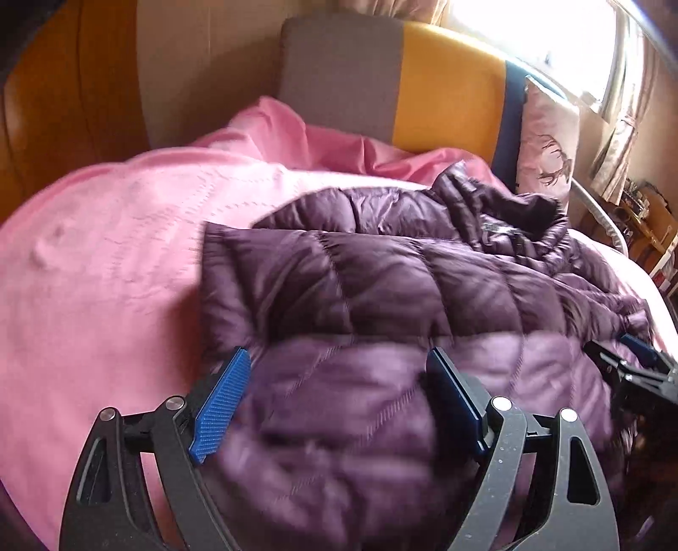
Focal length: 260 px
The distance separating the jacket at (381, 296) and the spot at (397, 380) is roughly thirty-eight millimetres.
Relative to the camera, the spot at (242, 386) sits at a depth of ninety-seven millimetres.
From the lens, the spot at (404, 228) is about one hundred eighty-five millimetres away.
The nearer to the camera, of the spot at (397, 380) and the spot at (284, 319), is the spot at (397, 380).
